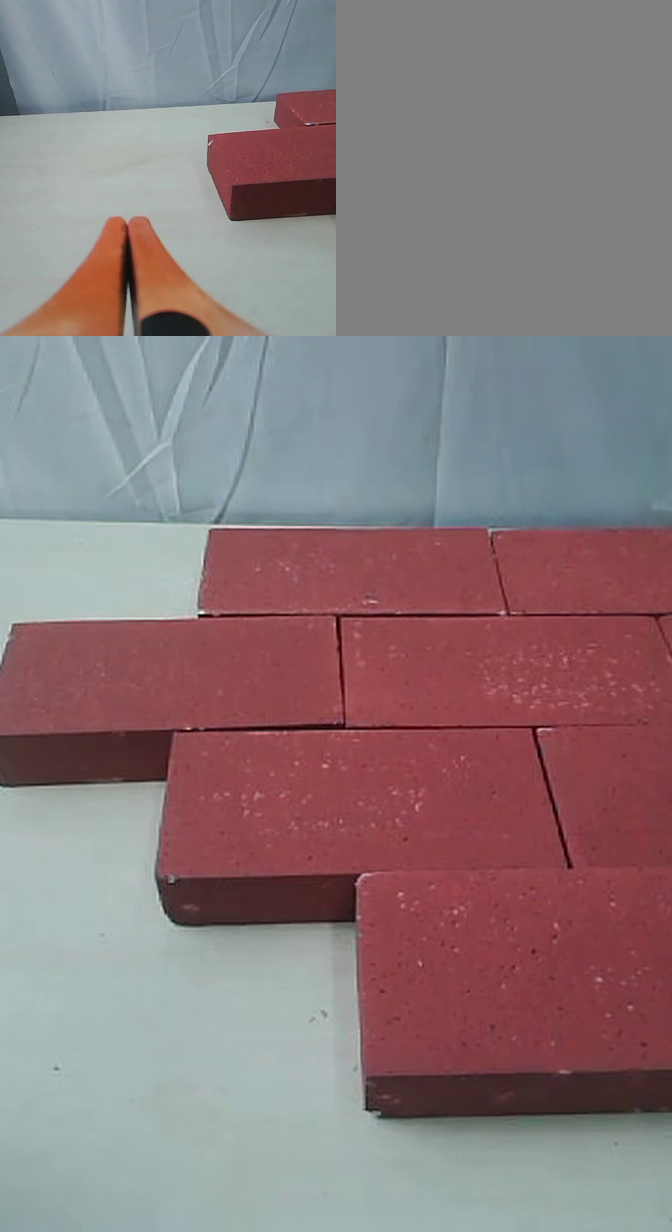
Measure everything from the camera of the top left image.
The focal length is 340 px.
In the approach direction, what's the distance between the fingertips and the brick at [282, 169]?
1) 514 mm 2) 120 mm 3) 249 mm 4) 58 mm
3) 249 mm
Please report the left/right offset of the brick at [282, 169] from the gripper.
1) left: 172 mm 2) right: 172 mm
2) right: 172 mm
